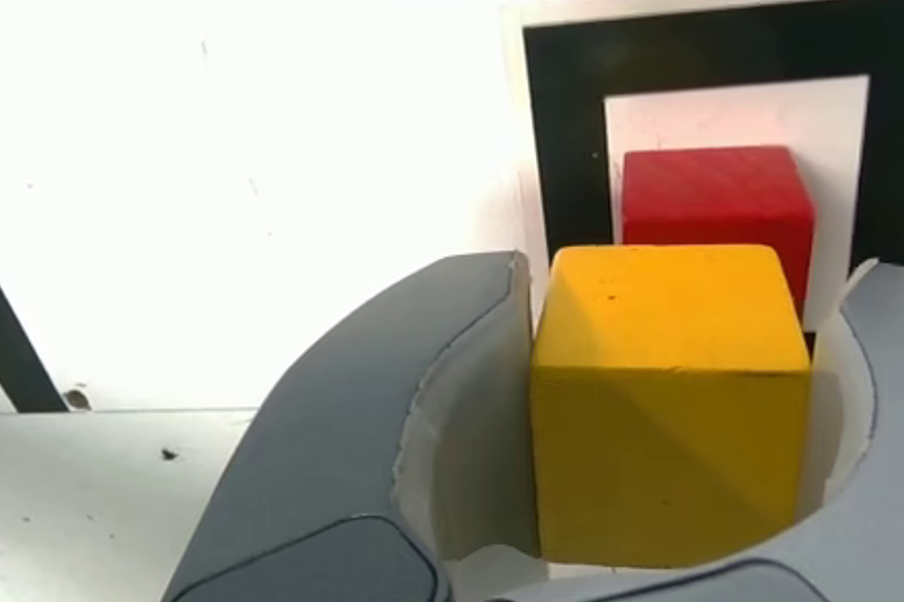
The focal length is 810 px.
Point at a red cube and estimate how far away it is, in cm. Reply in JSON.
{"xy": [701, 194], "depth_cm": 17.7}
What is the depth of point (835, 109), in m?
0.191
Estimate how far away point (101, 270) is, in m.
0.238
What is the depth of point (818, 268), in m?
0.213
